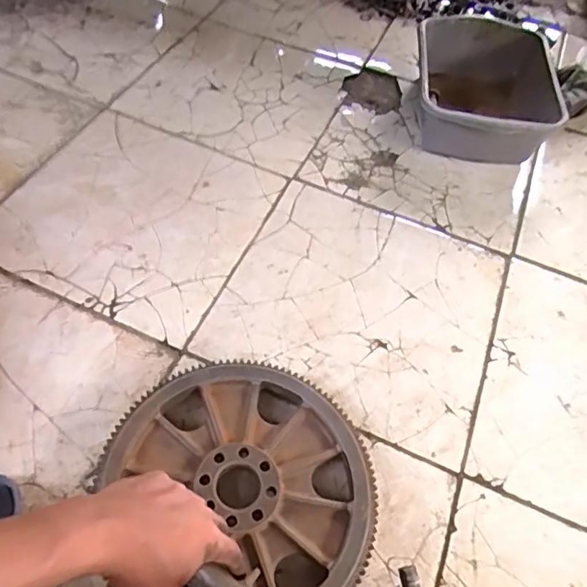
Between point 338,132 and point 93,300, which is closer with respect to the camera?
point 93,300

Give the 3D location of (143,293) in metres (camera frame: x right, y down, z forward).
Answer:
(-0.231, -0.001, 0.820)

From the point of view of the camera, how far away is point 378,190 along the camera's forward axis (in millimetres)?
998

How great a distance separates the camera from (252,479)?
66.0cm

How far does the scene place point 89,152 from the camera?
96.2 centimetres

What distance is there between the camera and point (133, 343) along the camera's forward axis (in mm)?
770

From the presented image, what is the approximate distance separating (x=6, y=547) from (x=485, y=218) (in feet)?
2.87

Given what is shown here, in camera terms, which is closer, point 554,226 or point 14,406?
point 14,406

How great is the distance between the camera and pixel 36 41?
1.08 metres

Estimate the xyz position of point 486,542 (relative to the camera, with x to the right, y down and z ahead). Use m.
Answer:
(0.232, 0.300, 0.666)

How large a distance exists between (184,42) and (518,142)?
723 mm

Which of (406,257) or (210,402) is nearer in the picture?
(210,402)

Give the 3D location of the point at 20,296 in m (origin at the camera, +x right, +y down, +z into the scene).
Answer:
(-0.407, 0.004, 0.785)

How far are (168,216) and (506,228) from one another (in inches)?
23.13

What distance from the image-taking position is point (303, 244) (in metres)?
0.90

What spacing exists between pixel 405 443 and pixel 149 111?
0.79 metres

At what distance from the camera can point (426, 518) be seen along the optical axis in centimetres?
67.7

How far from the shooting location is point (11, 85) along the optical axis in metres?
1.03

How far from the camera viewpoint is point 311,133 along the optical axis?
1.06m

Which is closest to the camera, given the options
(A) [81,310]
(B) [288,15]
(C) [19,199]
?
(A) [81,310]

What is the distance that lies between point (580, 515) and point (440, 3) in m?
1.16

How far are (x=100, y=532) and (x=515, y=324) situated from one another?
2.275 ft

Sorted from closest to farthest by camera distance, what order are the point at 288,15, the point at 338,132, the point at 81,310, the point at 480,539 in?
the point at 480,539 → the point at 81,310 → the point at 338,132 → the point at 288,15
